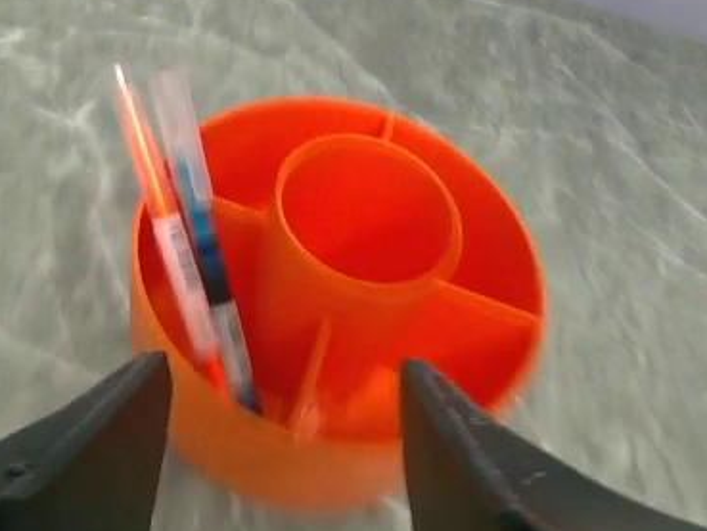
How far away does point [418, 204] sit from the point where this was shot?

About 26.6 cm

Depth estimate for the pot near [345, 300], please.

About 23.3 cm

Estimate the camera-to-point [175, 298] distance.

About 25.5 cm

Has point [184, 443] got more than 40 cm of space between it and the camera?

No

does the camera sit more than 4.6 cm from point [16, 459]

Yes

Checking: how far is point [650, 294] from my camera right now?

About 42.6 cm

